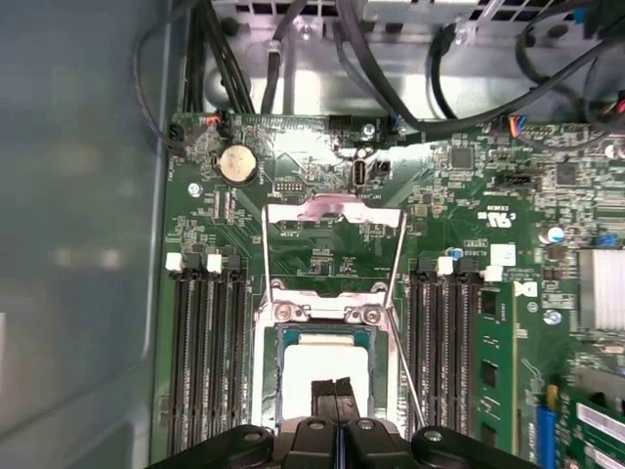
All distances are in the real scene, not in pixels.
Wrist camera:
Determine the distance from pixel <311, 164> to pixel <76, 294>. Tell me briefly.
The distance separating pixel <311, 164> and pixel <76, 294> is roughly 12.8cm.
Report the depth value at pixel <31, 22>. Tell me briefly.
The camera sees pixel <31, 22> at a depth of 11.7cm.
Report the depth value at pixel <311, 164>. Tell me briefly.
The camera depth at pixel <311, 164> is 21.4cm.
I'd like the distance from the camera to pixel <172, 368>. Use a full sentence.
The distance between the camera and pixel <172, 368> comes out to 20.1cm.
camera to pixel <559, 416> distance pls
Tell me briefly.
By my estimate, pixel <559, 416> is 18.8cm from the camera.
Pixel <312, 27> is it farther from camera than pixel <592, 53>? (Y/N)
Y
